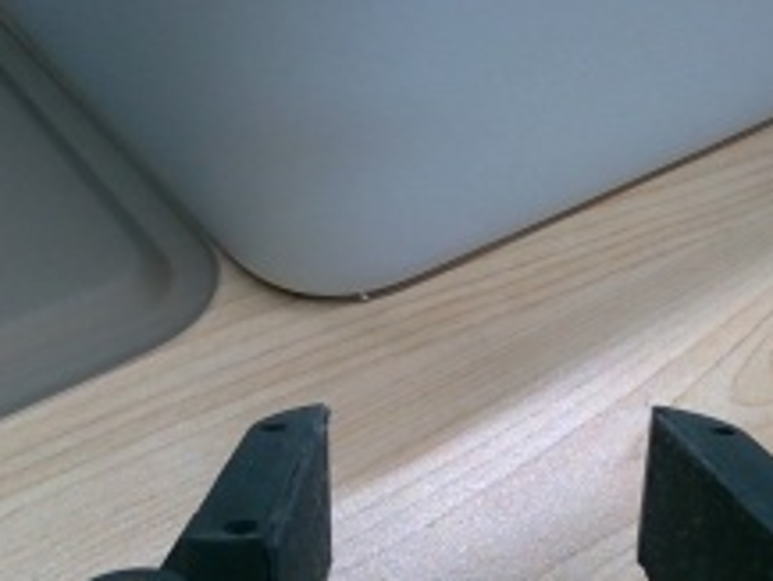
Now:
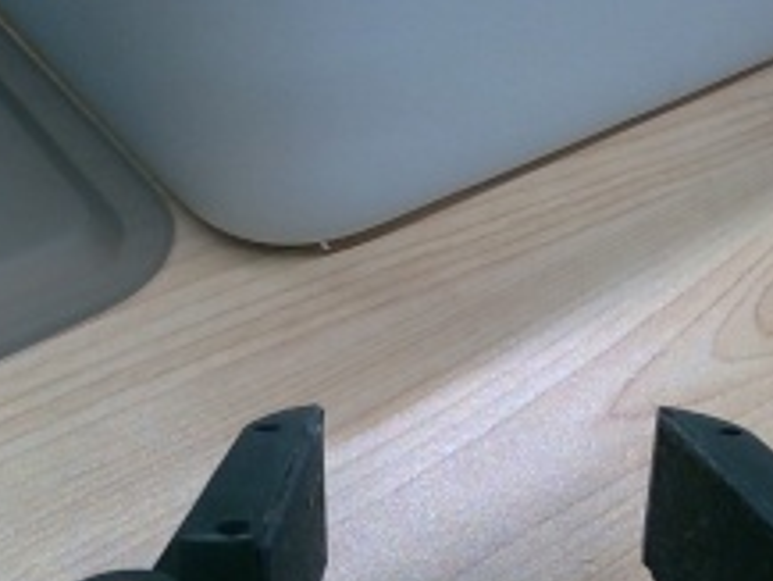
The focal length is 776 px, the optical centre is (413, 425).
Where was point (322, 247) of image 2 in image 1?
[361, 297]
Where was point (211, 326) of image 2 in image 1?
[254, 364]
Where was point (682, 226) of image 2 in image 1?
[701, 274]
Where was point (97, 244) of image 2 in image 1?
[147, 285]
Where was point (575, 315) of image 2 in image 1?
[599, 359]
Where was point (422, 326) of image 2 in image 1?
[453, 367]
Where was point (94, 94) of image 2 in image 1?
[147, 145]
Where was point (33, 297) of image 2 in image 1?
[87, 335]
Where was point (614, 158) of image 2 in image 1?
[636, 208]
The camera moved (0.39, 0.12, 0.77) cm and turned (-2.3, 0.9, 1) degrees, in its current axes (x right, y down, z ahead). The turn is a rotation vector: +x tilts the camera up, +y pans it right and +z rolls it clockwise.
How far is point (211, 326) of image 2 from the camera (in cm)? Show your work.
In image 1: (254, 364)
Lens distortion: small
With the camera's turn undone = (254, 364) rotated by (2.3, -0.9, -1) degrees = (239, 335)
Shift in x = 239 - 211 = 28 px
Pixels from centre = 239 - 413 = -174 px
Depth = (focal length × move right - pixels from centre × move ahead) / shift = (776 × 0.39 - (-174) × 0.77) / 28 = (302.64 - (-133.98)) / 28 = 436.62 / 28 = 15.6 cm
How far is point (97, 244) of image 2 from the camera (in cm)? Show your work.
In image 1: (147, 285)
Lens distortion: small
With the camera's turn undone = (147, 285) rotated by (2.3, -0.9, -1) degrees = (128, 257)
Shift in x = 128 - 97 = 31 px
Pixels from centre = 128 - 413 = -285 px
Depth = (focal length × move right - pixels from centre × move ahead) / shift = (776 × 0.39 - (-285) × 0.77) / 31 = (302.64 - (-219.45)) / 31 = 522.09 / 31 = 16.8 cm
